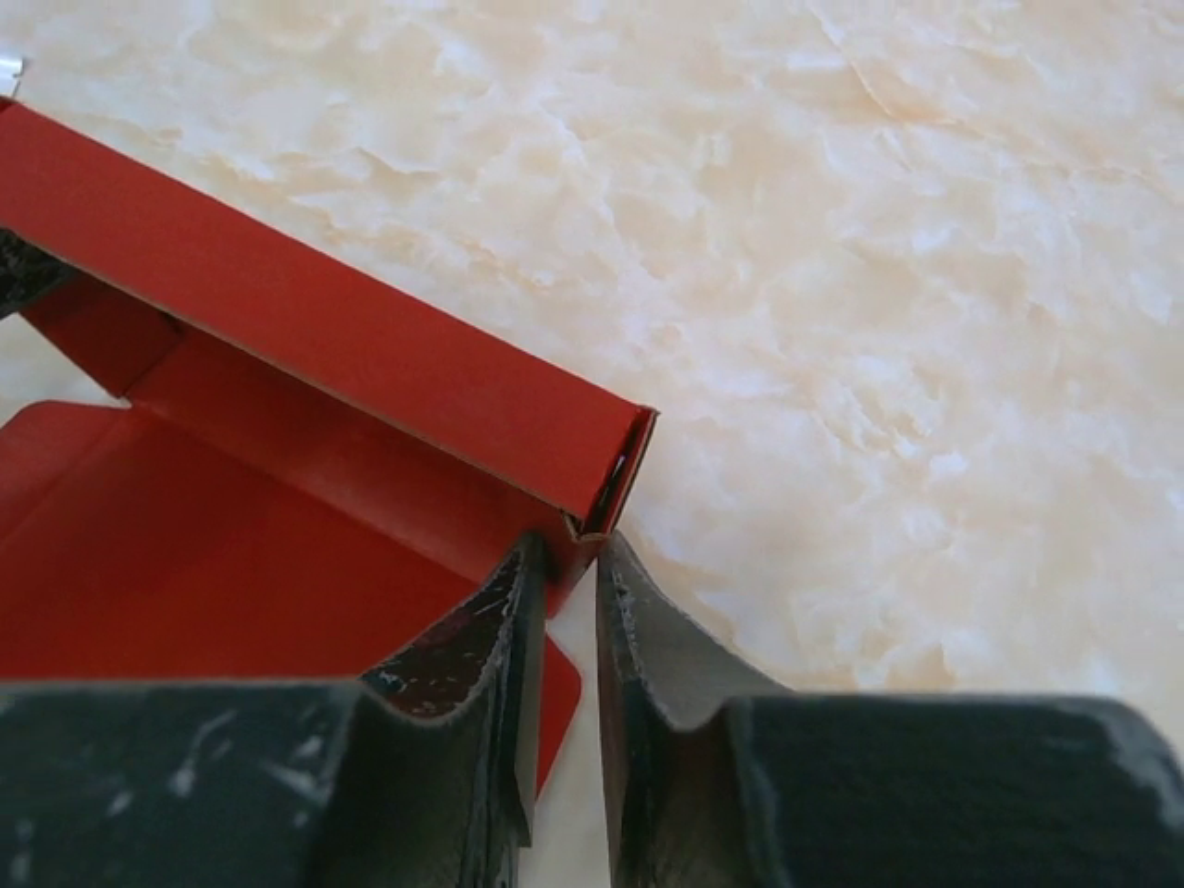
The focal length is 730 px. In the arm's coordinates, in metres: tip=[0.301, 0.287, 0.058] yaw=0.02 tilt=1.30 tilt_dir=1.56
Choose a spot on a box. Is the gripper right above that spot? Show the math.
Box: at (326, 454)
Going straight down, the gripper lands at: (573, 548)
Offset right in the picture ≈ -0.061 m
Offset up in the picture ≈ 0.033 m
Picture right, in the arm's axes = (cos(yaw), sin(yaw)) = (cos(0.02), sin(0.02)) = (1.000, 0.020)
Picture up, in the arm's axes = (-sin(yaw), cos(yaw)) = (-0.020, 1.000)
Move = offset right × picture right + offset up × picture up = -0.061 × (1.000, 0.020) + 0.033 × (-0.020, 1.000) = (-0.062, 0.032) m
Goal = tip + move = (0.301, 0.287) + (-0.062, 0.032) = (0.239, 0.319) m
Distance to move = √((-0.062)² + 0.032²) = 0.070 m
Lined up (within 0.02 m)? 0.070 ≥ 0.02, so no
